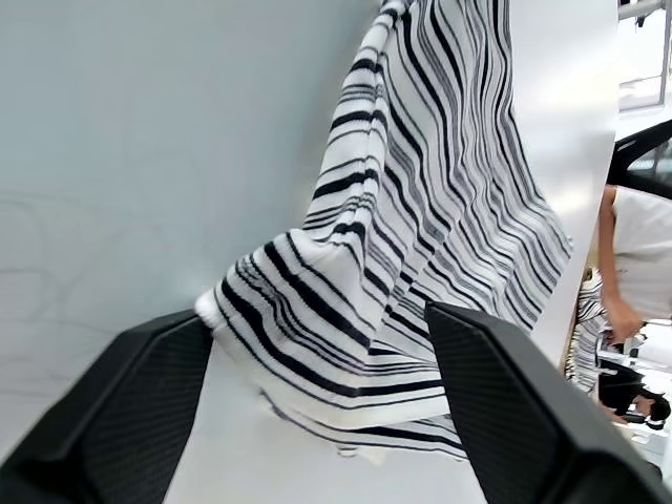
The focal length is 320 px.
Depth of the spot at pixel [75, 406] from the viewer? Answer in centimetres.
5cm
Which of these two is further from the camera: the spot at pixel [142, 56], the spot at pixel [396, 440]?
The spot at pixel [396, 440]
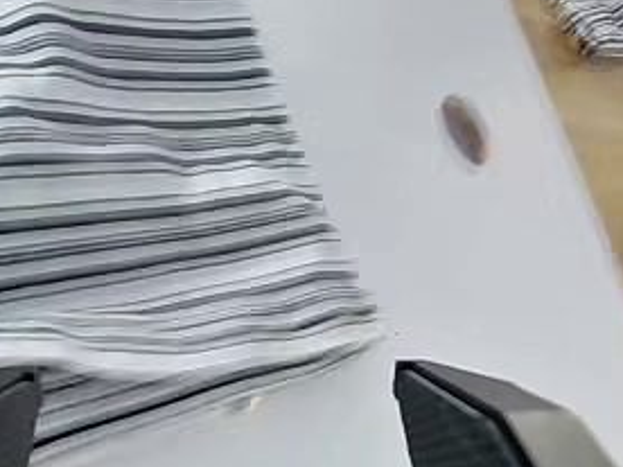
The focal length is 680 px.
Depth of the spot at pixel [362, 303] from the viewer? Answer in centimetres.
29cm
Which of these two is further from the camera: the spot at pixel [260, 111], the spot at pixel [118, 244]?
The spot at pixel [260, 111]
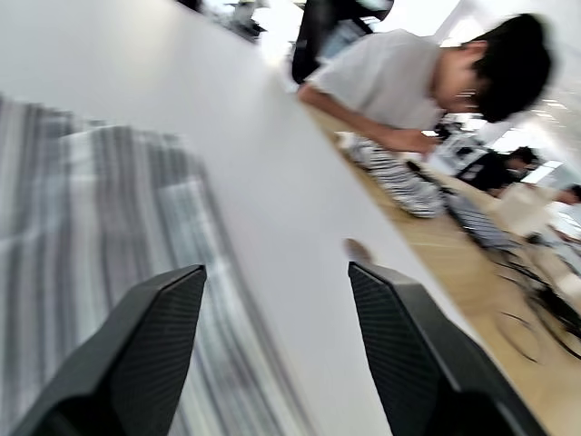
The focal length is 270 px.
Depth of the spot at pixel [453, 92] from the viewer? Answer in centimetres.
75cm
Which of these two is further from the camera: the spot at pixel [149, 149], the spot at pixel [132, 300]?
The spot at pixel [149, 149]
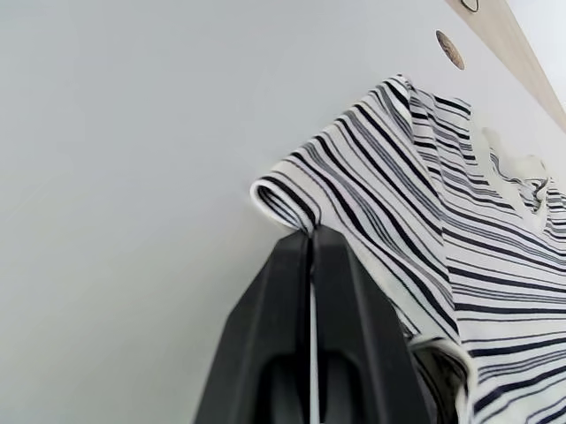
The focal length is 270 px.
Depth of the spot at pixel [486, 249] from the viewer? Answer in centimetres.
17cm
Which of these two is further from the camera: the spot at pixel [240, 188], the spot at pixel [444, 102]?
The spot at pixel [444, 102]
